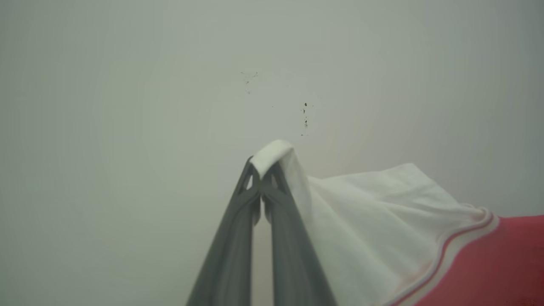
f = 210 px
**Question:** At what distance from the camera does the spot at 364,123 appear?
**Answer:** The range from the camera to the spot at 364,123 is 38.8 cm.

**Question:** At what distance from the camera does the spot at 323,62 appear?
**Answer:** The range from the camera to the spot at 323,62 is 40.8 cm.

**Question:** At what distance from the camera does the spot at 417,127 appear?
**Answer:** The range from the camera to the spot at 417,127 is 42.0 cm.

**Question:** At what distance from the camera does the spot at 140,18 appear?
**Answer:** The range from the camera to the spot at 140,18 is 35.9 cm.

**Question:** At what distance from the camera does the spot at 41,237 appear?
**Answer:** The range from the camera to the spot at 41,237 is 28.2 cm.

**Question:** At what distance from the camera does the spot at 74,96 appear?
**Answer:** The range from the camera to the spot at 74,96 is 33.3 cm.

